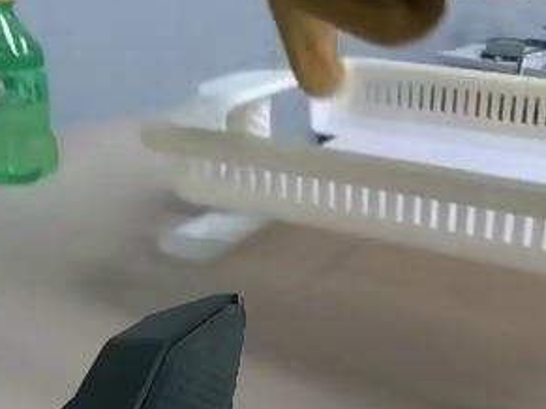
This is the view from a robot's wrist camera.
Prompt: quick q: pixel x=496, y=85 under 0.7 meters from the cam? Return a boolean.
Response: true

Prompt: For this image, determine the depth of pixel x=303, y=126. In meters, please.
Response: 0.558

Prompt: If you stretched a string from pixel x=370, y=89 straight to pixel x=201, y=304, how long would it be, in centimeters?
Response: 51.3

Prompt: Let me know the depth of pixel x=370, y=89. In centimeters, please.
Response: 59.1

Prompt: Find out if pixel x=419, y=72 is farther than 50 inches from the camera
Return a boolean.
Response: false

